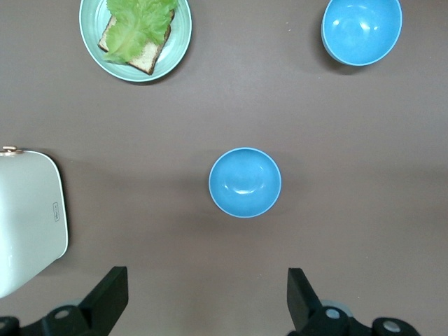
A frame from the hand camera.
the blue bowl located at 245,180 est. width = 140mm
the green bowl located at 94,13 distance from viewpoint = 493mm
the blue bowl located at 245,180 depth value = 553mm
